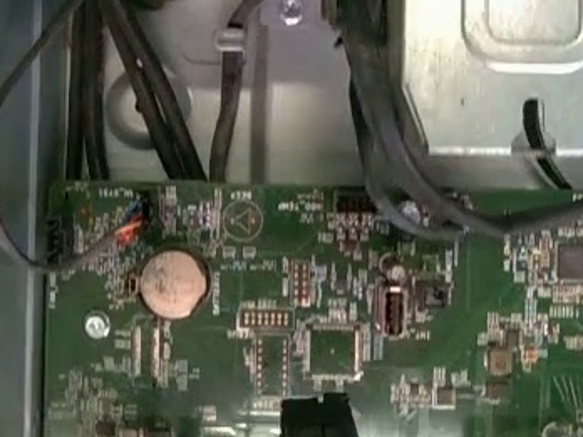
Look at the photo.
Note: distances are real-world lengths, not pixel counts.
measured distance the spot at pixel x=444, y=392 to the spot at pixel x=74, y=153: 14 centimeters.
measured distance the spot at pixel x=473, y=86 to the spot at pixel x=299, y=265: 10 centimeters.
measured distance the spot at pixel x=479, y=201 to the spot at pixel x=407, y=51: 9 centimeters.
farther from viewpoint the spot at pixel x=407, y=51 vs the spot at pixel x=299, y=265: The spot at pixel x=299, y=265.
